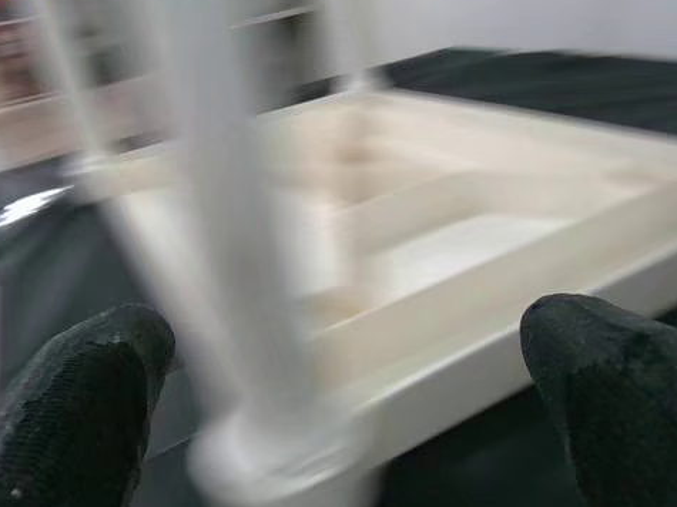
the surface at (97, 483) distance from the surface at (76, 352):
17 millimeters
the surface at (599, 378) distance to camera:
78 millimeters
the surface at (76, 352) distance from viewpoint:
74 millimeters
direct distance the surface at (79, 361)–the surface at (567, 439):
68 millimeters
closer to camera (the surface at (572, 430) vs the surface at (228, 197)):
The surface at (572, 430)
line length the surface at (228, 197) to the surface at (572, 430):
92 millimeters
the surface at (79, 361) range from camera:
73 millimeters
